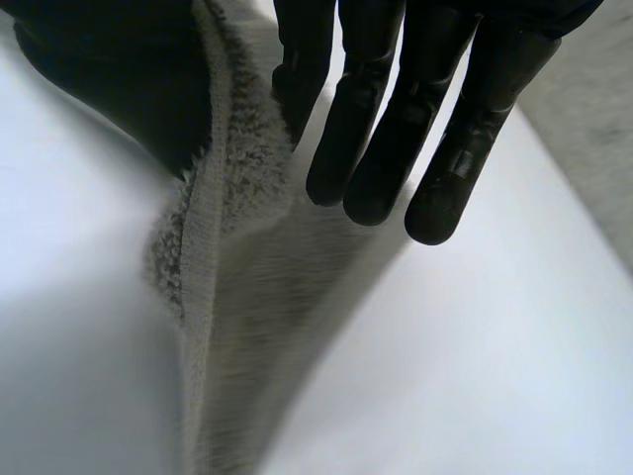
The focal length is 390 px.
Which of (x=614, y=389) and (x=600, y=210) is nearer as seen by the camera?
(x=614, y=389)

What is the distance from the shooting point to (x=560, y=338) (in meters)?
0.36

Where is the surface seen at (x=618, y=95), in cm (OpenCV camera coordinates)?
(39.3, -17.8, 49.6)

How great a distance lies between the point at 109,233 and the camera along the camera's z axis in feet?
0.59

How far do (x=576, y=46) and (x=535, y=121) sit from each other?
104 millimetres

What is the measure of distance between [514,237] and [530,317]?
0.08 metres

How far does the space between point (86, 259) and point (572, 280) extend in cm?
45.7

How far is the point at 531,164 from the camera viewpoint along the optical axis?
505mm

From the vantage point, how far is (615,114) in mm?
501

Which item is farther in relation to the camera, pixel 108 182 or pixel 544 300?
pixel 544 300

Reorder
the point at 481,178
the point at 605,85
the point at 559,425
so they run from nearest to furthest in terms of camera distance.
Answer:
the point at 559,425 < the point at 481,178 < the point at 605,85

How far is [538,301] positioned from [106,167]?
37.3 cm

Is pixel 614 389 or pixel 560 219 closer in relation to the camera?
pixel 614 389

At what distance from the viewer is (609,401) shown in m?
0.36

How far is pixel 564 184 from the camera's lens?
545 mm

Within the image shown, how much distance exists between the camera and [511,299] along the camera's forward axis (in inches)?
13.56

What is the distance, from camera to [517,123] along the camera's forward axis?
0.55 meters

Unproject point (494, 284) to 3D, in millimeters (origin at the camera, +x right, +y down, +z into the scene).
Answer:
(158, 44, 338)

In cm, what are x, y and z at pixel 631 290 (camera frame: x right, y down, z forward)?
(41.6, 7.3, 50.4)

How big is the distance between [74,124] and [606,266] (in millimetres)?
588

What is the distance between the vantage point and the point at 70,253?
0.562 feet

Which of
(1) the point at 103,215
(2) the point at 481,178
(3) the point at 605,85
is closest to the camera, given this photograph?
(1) the point at 103,215

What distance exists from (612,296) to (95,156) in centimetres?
55.1
